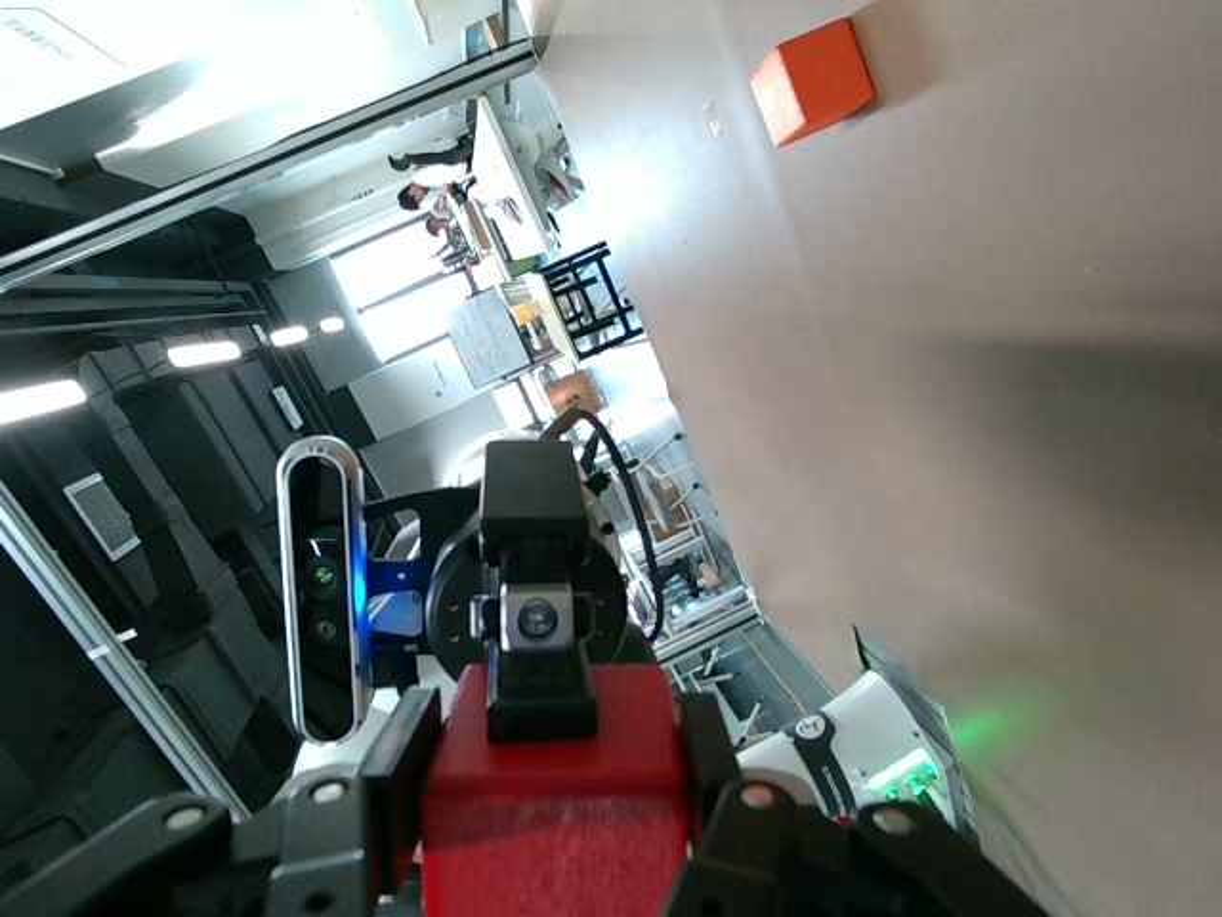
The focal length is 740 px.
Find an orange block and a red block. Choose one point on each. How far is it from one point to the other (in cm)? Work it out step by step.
Orange block: at (812, 81), depth ~ 42.4 cm
Red block: at (537, 830), depth ~ 13.0 cm
Offset in the image plane ~ 31.2 cm
Depth offset = 42.4 - 13.0 = 29.4 cm
Distance = sqrt(offset in the image plane**2 + depth offset**2) = sqrt(31.2**2 + 29.4**2) = 42.9 cm
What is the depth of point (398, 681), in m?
0.298
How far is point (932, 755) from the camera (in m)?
0.840
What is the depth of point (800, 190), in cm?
57.0
